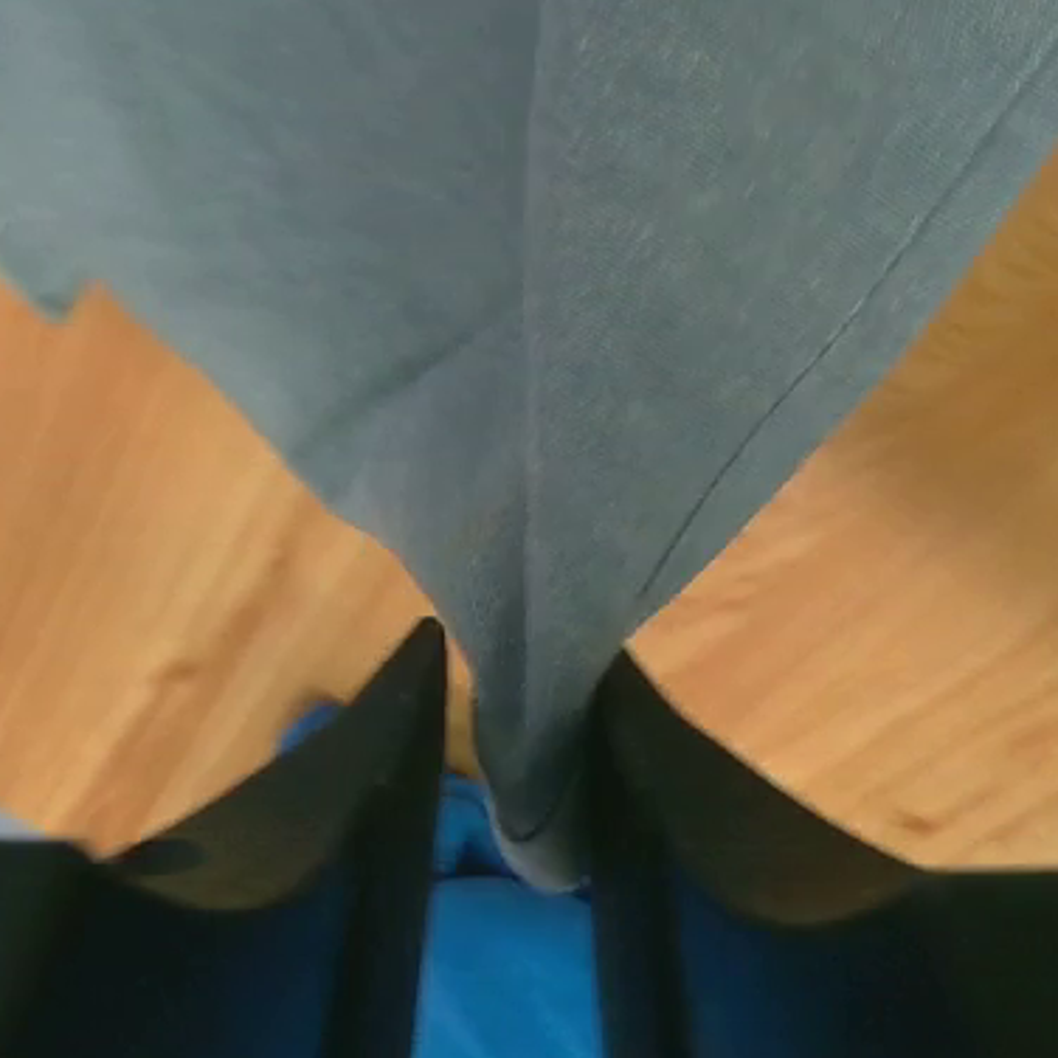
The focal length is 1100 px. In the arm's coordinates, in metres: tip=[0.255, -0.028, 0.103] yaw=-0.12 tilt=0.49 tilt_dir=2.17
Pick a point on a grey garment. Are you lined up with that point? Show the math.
Grey garment: pixel (541, 164)
Going straight down, the gripper lands at: (664, 407)
Offset right in the picture ≈ -0.022 m
Offset up in the picture ≈ 0.051 m
Picture right, in the arm's axes = (cos(yaw), sin(yaw)) = (cos(-0.12), sin(-0.12)) = (0.993, -0.120)
Picture up, in the arm's axes = (-sin(yaw), cos(yaw)) = (0.120, 0.993)
Move = offset right × picture right + offset up × picture up = -0.022 × (0.993, -0.120) + 0.051 × (0.120, 0.993) = (-0.016, 0.053) m
Target = tip + move = (0.255, -0.028) + (-0.016, 0.053) = (0.239, 0.025) m
Length of the move = √((-0.016)² + 0.053²) = 0.055 m
Lined up (within 0.02 m)? 0.055 ≥ 0.02, so no
